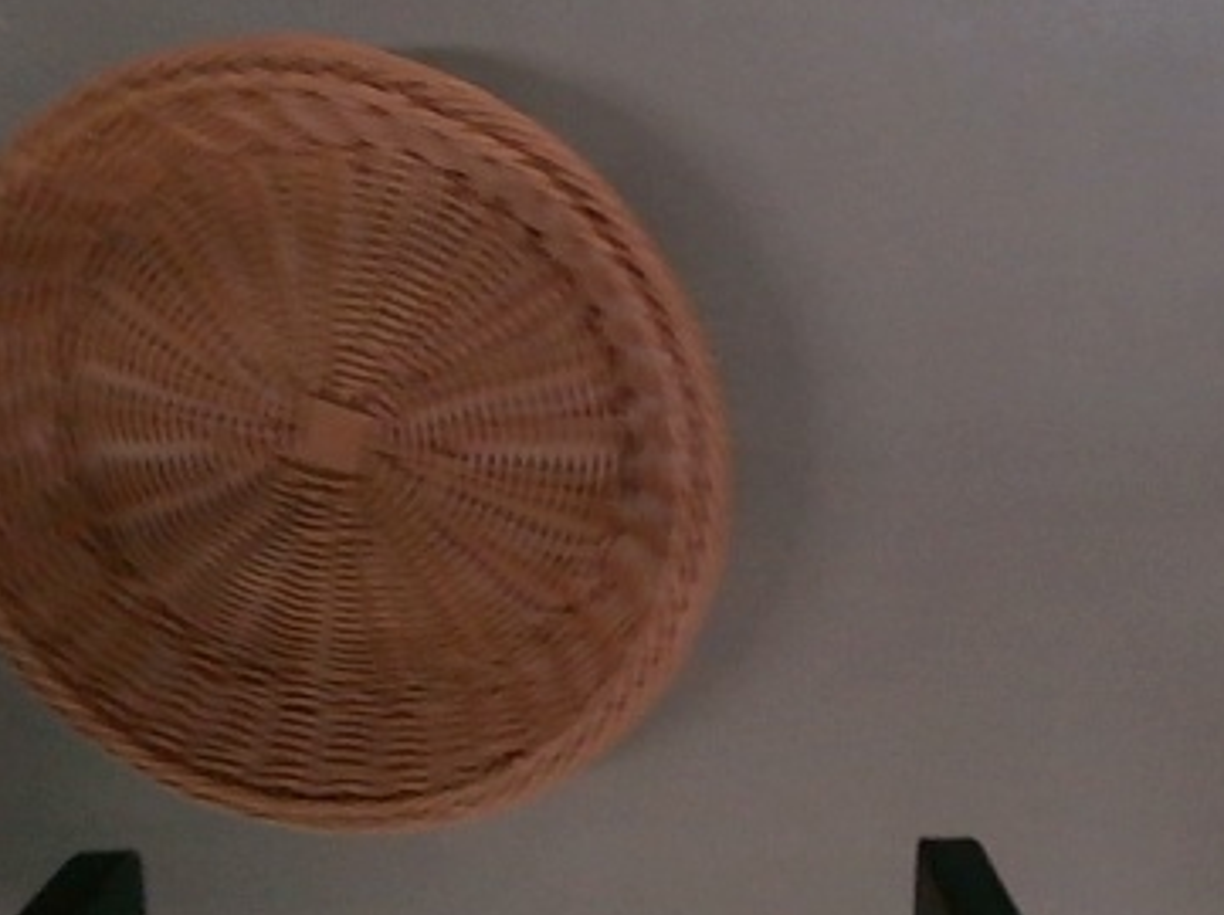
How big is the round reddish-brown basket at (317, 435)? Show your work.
Actual size ~ 29.2 cm
Opposite edges: (17, 134), (619, 736)
Size in pixels = sqrt((619 - 17)**2 + (736 - 134)**2) = 851 px
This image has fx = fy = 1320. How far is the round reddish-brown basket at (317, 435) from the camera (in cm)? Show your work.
Depth = focal length * actual size / size in pixels = 1320 * 29.2 / 851 = 45.3 cm
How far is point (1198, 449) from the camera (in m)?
0.500
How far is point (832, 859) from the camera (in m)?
0.562
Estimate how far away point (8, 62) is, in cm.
47.6
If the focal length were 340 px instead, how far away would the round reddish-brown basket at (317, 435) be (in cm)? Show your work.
Depth = focal length * actual size / size in pixels = 340 * 29.2 / 851 = 11.7 cm
